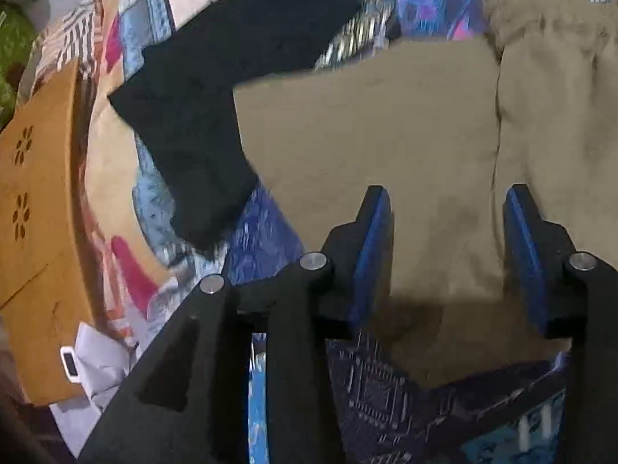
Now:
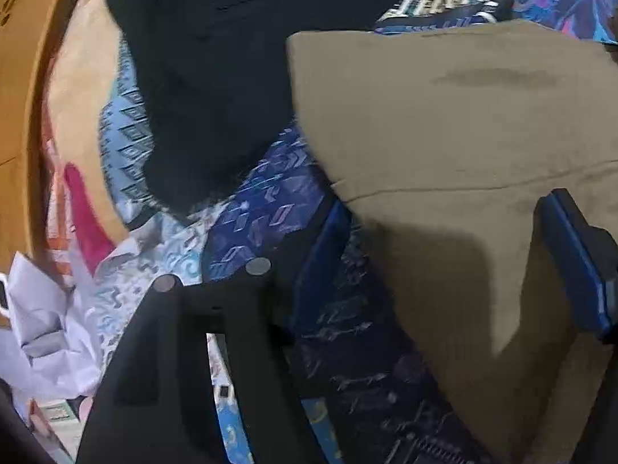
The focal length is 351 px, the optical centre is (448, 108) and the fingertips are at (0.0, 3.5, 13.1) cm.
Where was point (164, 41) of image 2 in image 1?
[167, 130]
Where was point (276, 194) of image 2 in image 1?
[266, 216]
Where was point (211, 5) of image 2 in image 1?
[197, 94]
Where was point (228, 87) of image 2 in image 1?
[220, 151]
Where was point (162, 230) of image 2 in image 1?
[194, 267]
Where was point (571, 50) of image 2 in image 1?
[437, 48]
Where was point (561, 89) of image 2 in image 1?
[425, 80]
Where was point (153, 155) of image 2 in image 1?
[176, 214]
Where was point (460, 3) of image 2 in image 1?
[367, 38]
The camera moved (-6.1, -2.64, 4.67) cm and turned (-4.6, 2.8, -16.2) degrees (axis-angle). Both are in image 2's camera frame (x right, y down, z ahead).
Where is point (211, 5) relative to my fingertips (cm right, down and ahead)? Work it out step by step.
Match in image 1: (197, 94)
Lens distortion: too large to triangulate
Estimated depth ≈ 22.1 cm
Right of the camera ≈ -18.6 cm
Down from the camera ≈ -8.0 cm
From the fingertips = (right, down, depth) − fingertips = (-18.6, -8.0, 22.1) − (0.0, 3.5, 13.1) = (-18.6, -11.5, 9.0) cm
Is that point where the fingertips would close? no
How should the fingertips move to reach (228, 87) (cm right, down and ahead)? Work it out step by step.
Match in image 1: (220, 151)
Lens distortion: too large to triangulate
Estimated depth ≈ 19.3 cm
Right of the camera ≈ -14.1 cm
Down from the camera ≈ -1.3 cm
From the fingertips = (right, down, depth) − fingertips = (-14.1, -1.3, 19.3) − (0.0, 3.5, 13.1) = (-14.1, -4.8, 6.2) cm
Is that point where the fingertips would close? no
